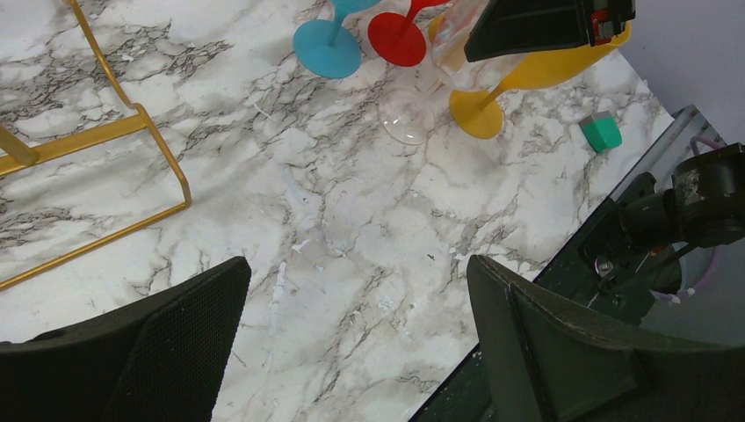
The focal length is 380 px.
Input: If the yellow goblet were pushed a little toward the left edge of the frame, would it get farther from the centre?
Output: No
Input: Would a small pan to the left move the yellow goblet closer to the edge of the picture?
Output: Yes
